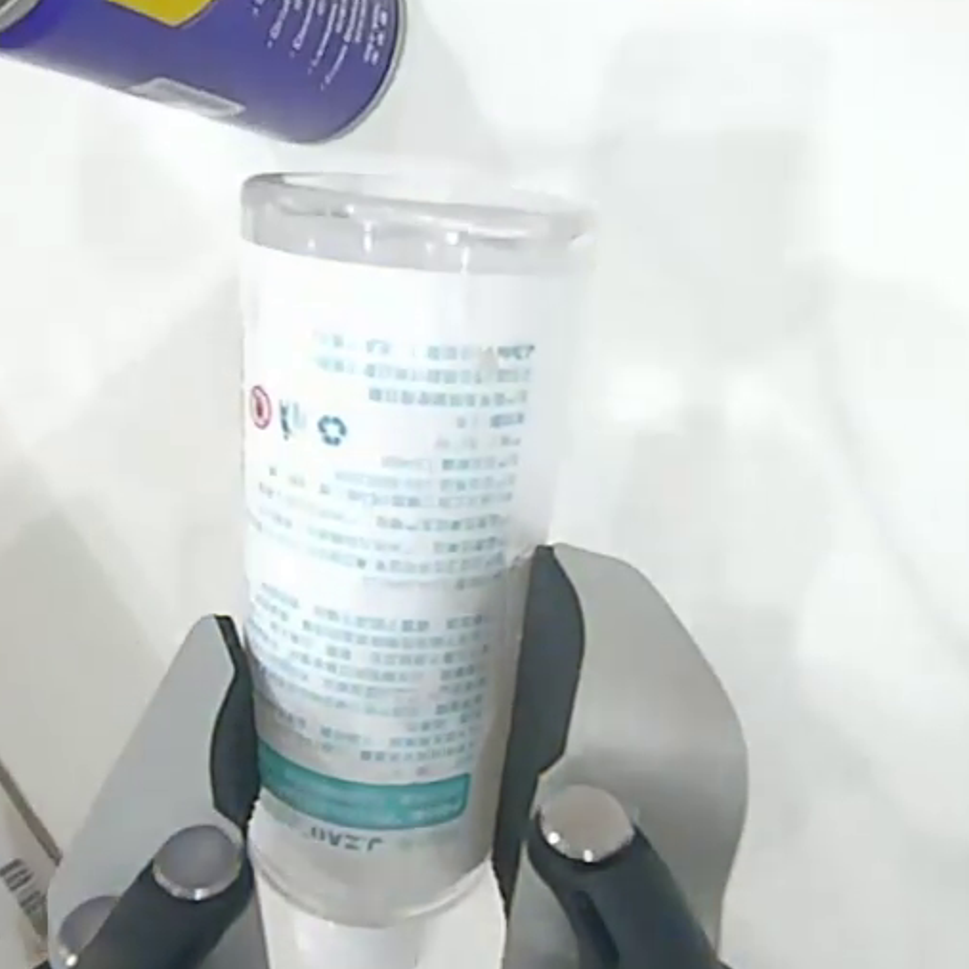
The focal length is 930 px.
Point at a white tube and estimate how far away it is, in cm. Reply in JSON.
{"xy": [408, 333], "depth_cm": 8.7}
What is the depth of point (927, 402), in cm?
16.8
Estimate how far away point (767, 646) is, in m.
0.192
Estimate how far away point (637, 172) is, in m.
0.178
